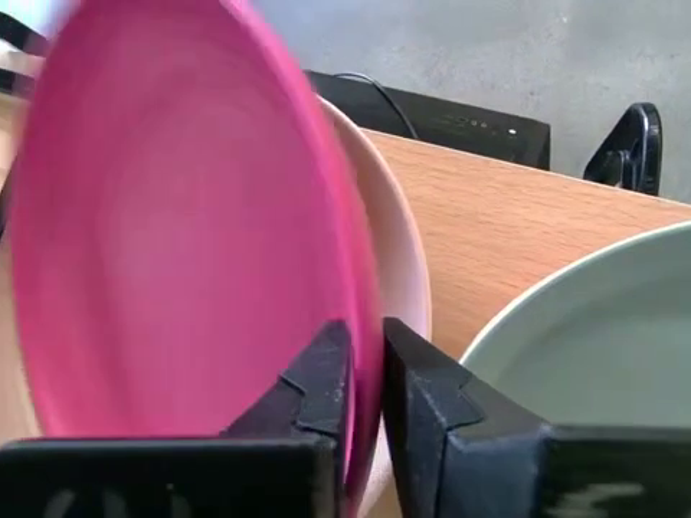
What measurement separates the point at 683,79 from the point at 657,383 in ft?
4.16

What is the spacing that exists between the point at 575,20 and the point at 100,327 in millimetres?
1383

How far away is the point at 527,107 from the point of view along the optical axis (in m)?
1.20

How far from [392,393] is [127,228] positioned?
130 millimetres

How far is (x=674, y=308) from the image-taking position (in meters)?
0.15

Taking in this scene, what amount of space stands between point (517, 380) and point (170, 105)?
143 mm

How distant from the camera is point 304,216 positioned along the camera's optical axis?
12.1cm

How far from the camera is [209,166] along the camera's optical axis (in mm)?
141

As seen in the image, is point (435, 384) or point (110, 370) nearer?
point (435, 384)

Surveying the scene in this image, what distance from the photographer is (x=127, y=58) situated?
0.14 metres

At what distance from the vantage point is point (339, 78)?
0.79m

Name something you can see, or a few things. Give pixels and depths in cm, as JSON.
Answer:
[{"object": "cream plate", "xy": [405, 274], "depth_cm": 15.1}]

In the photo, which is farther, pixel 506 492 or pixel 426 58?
pixel 426 58

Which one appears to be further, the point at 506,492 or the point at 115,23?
the point at 115,23

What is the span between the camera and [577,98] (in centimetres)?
117.1

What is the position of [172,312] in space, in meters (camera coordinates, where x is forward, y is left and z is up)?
(0.160, 0.061, -0.019)

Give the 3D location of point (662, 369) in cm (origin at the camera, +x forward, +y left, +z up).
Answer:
(15.7, -10.4, -3.6)

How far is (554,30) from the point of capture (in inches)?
47.81
